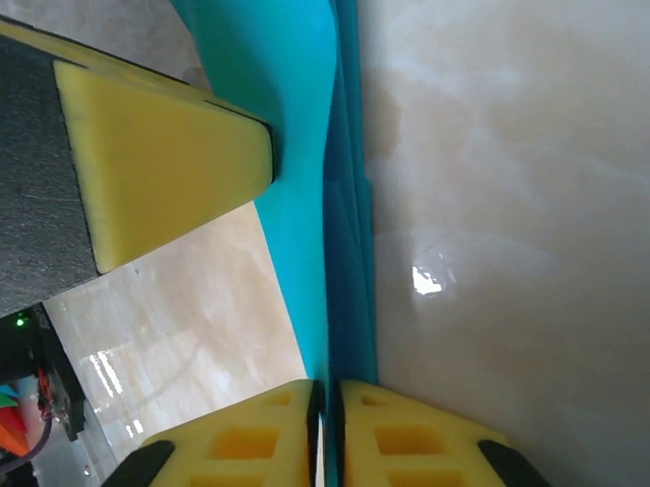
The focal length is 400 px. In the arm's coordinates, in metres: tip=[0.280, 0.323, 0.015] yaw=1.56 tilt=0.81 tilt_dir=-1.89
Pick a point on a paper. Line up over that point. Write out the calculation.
Paper: pixel (345, 255)
Going straight down, the gripper lands at: (327, 398)
Gap right in the picture ≈ 0.006 m
Gap up in the picture ≈ 0.036 m
Picture right, in the arm's axes = (cos(yaw), sin(yaw)) = (cos(1.56), sin(1.56)) = (0.011, 1.000)
Picture up, in the arm's axes = (-sin(yaw), cos(yaw)) = (-1.000, 0.011)
Move = gap right * picture right + gap up * picture up = 0.006 * (0.011, 1.000) + 0.036 * (-1.000, 0.011) = (-0.036, 0.006) m
Target = tip + move = (0.280, 0.323) + (-0.036, 0.006) = (0.244, 0.329) m
Length of the move = sqrt((-0.036)^2 + 0.006^2) = 0.036 m
Already lined up (within 0.02 m)? 0.036 >= 0.02, so no
